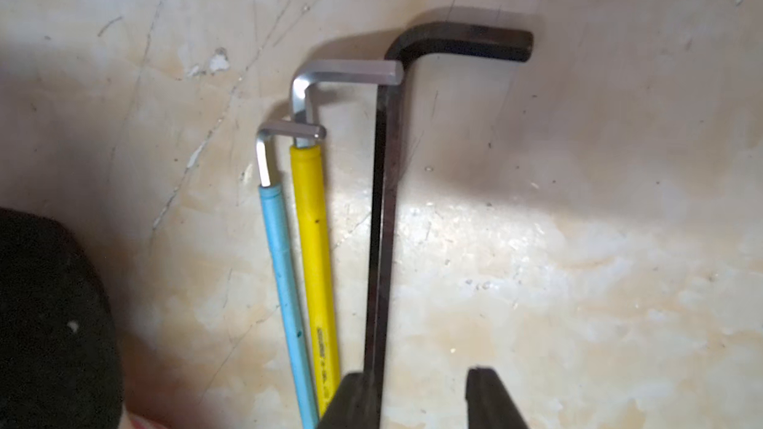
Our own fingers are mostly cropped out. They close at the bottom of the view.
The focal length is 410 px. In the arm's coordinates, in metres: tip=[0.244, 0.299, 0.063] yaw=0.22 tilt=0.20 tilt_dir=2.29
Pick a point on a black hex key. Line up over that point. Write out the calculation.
Black hex key: at (379, 220)
Where the gripper would land: (430, 275)
Gap right in the image ≈ -0.017 m
Gap up in the image ≈ 0.021 m
Image right, in the arm's axes = (cos(yaw), sin(yaw)) = (cos(0.22), sin(0.22)) = (0.976, 0.218)
Image up, in the arm's axes = (-sin(yaw), cos(yaw)) = (-0.218, 0.976)
Move = gap right * image right + gap up * image up = -0.017 * (0.976, 0.218) + 0.021 * (-0.218, 0.976) = (-0.021, 0.017) m
Target = tip + move = (0.244, 0.299) + (-0.021, 0.017) = (0.223, 0.316) m
Distance to move = sqrt((-0.021)^2 + 0.017^2) = 0.027 m
Lined up already (within 0.02 m)? 0.027 >= 0.02, so no
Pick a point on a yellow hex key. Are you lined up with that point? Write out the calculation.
Yellow hex key: at (316, 252)
Where the gripper would land: (430, 275)
Gap right in the image ≈ -0.038 m
Gap up in the image ≈ 0.010 m
Image right, in the arm's axes = (cos(yaw), sin(yaw)) = (cos(0.22), sin(0.22)) = (0.976, 0.218)
Image up, in the arm's axes = (-sin(yaw), cos(yaw)) = (-0.218, 0.976)
Move = gap right * image right + gap up * image up = -0.038 * (0.976, 0.218) + 0.010 * (-0.218, 0.976) = (-0.039, 0.001) m
Target = tip + move = (0.244, 0.299) + (-0.039, 0.001) = (0.205, 0.300) m
Distance to move = sqrt((-0.039)^2 + 0.001^2) = 0.039 m
Lined up (within 0.02 m)? 0.039 >= 0.02, so no
